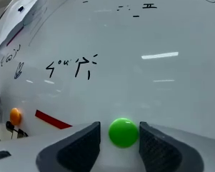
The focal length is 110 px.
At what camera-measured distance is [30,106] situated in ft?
0.534

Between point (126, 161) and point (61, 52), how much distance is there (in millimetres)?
177

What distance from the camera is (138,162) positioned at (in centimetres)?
10.2

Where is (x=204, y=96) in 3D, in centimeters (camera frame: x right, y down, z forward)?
(10.8, 1.6, 9.4)

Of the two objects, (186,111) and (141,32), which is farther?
(141,32)

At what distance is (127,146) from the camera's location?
0.110 m

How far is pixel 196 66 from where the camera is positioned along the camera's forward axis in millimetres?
103

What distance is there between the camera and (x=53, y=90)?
155 mm

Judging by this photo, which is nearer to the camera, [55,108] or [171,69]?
[171,69]

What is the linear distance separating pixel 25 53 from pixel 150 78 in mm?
252

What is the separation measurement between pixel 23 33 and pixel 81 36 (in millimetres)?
207

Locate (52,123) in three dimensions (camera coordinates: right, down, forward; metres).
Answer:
(-0.076, 0.052, 0.143)

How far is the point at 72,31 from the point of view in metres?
0.173

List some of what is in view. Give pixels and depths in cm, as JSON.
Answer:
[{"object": "green magnet", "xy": [123, 133], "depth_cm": 12.4}]

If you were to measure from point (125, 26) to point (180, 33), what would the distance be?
8.1cm

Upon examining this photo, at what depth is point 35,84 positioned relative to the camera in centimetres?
17.0

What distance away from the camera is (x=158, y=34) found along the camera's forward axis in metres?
0.126

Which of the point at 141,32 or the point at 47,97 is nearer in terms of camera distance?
the point at 141,32
